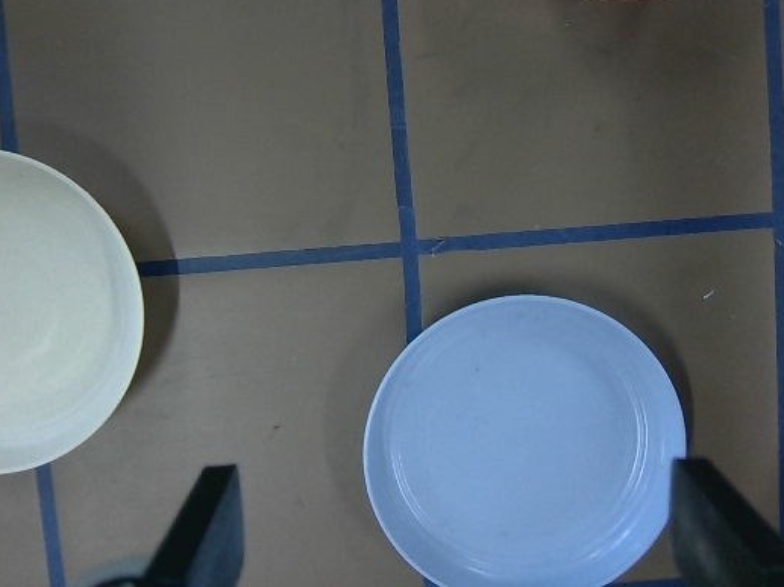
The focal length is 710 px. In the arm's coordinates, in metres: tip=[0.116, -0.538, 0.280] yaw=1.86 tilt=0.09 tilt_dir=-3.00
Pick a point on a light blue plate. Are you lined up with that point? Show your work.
Light blue plate: at (525, 431)
Where the gripper would land: (413, 302)
Offset right in the image ~ 0.070 m
Offset up in the image ~ -0.087 m
Image right, in the arm's axes = (cos(yaw), sin(yaw)) = (cos(1.86), sin(1.86)) = (-0.285, 0.958)
Image up, in the arm's axes = (-sin(yaw), cos(yaw)) = (-0.958, -0.285)
Move = offset right * image right + offset up * image up = 0.070 * (-0.285, 0.958) + (-0.087) * (-0.958, -0.285) = (0.063, 0.092) m
New position = tip + move = (0.116, -0.538) + (0.063, 0.092) = (0.179, -0.446) m
Length of the move = sqrt(0.063**2 + 0.092**2) = 0.112 m
Lined up (within 0.02 m)? 0.112 >= 0.02, so no
